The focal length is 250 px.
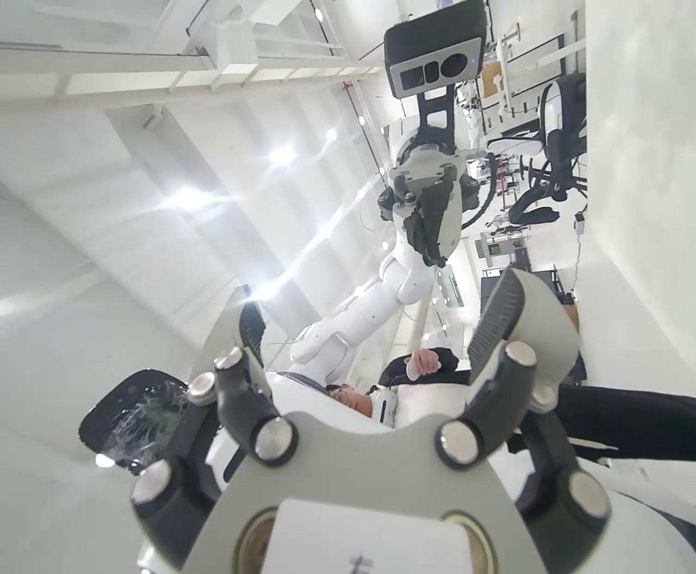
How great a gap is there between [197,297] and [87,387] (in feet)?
5.612

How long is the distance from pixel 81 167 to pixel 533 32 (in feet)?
20.865

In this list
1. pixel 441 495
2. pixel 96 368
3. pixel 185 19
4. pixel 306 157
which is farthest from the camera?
pixel 306 157

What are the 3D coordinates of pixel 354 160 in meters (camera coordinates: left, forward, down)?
(0.384, 6.526, -2.914)

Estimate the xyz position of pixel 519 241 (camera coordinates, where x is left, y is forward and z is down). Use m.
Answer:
(-3.286, 5.263, -0.596)

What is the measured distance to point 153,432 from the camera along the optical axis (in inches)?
18.14

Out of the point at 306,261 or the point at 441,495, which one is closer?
the point at 441,495

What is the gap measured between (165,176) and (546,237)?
6643 mm

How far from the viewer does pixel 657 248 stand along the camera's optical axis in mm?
225

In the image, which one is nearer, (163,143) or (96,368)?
(96,368)

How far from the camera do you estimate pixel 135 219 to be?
3.779 m

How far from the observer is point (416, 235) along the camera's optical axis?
169 millimetres

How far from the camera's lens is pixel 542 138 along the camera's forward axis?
2297 mm

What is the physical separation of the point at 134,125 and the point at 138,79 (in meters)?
0.864

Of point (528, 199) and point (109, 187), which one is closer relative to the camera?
point (528, 199)

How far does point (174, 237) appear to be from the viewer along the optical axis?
4089 millimetres

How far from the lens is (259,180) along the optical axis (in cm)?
479.1

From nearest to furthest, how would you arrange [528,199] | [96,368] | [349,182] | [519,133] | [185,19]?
[528,199] < [519,133] < [96,368] < [185,19] < [349,182]

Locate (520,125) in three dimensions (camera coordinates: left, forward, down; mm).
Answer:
(-1662, 2661, -1574)

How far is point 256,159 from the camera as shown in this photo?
15.706ft

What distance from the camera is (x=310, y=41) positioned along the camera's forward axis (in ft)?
17.843

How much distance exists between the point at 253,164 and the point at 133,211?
2.048 meters

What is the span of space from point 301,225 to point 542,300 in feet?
18.226
